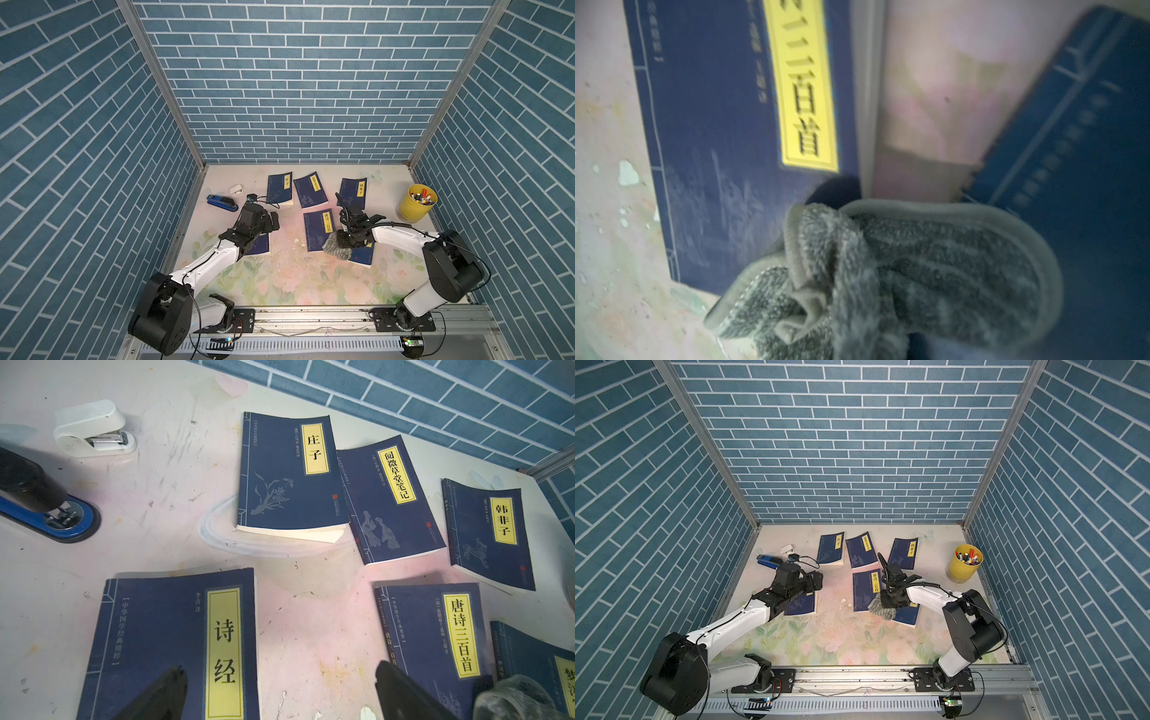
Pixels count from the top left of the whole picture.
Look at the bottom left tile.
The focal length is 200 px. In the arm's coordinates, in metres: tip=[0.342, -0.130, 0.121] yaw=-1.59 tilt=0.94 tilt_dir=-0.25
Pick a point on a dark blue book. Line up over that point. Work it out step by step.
Dark blue book: pixel (161, 641)
Where the gripper would land: (253, 661)
Error right in the picture ≈ -0.072 m
Error up in the picture ≈ 0.014 m
Picture right, in the arm's axes = (cos(yaw), sin(yaw)) = (cos(-1.59), sin(-1.59)) = (-0.019, -1.000)
Picture up, in the arm's axes = (-sin(yaw), cos(yaw)) = (1.000, -0.019)
Move = error right × picture right + error up × picture up = -0.072 × (-0.019, -1.000) + 0.014 × (1.000, -0.019) = (0.015, 0.072) m
Target = tip + move = (0.342, -0.130) + (0.015, 0.072) = (0.357, -0.058) m
Length of the move = √(0.015² + 0.072²) = 0.074 m
Lined up before the move (within 0.02 m)? 0.074 ≥ 0.02, so no
